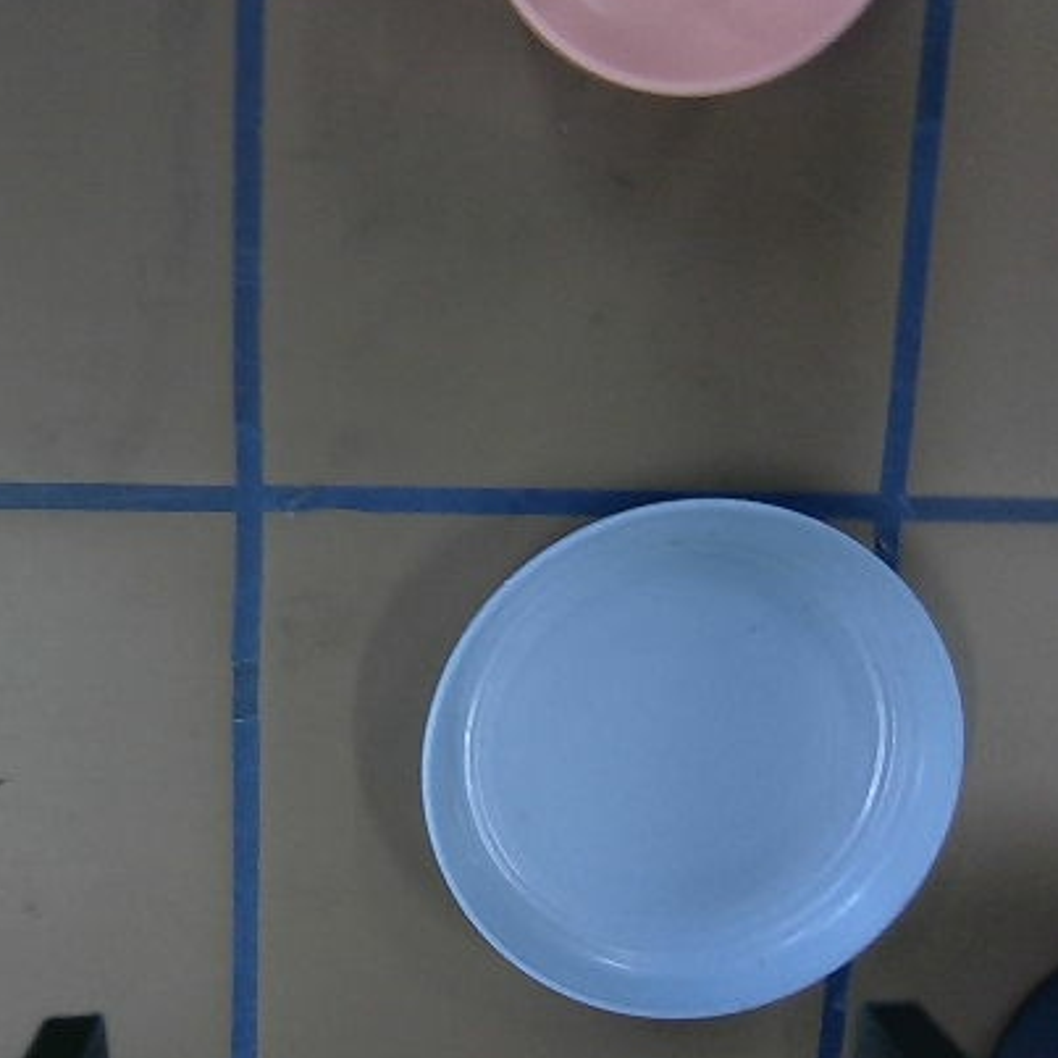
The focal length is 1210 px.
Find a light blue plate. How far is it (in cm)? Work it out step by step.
Location: (697, 728)
Edges: (423, 758), (962, 758)
Size in the image = 962 - 423 = 539 px
Actual size ~ 20.0 cm
Depth = focal length * actual size / size in the image = 1210 * 20.0 / 539 = 44.9 cm
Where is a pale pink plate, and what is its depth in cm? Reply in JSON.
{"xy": [655, 30], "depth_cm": 40.8}
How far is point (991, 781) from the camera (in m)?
0.48
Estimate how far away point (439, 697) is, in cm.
43.8
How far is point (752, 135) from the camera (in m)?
0.43
